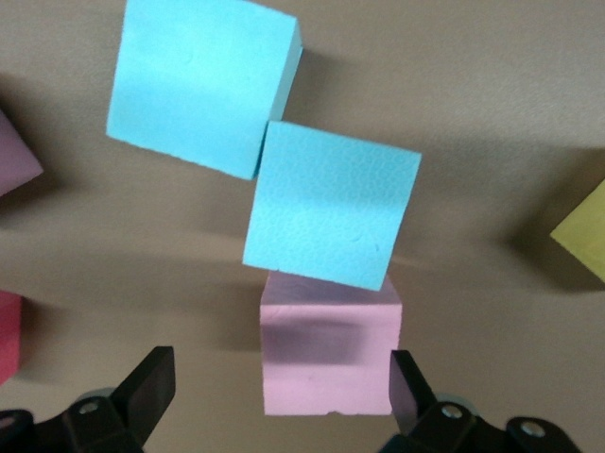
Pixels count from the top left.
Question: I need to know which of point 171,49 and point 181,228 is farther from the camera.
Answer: Point 181,228 is farther.

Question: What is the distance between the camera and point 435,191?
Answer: The depth is 0.204 m.

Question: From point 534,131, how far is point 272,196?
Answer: It's about 0.149 m.

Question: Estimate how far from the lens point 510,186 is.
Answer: The camera is 0.202 m from point 510,186.

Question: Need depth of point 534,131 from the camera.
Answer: The camera is 0.194 m from point 534,131.

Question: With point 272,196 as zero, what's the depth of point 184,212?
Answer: 0.066 m farther.

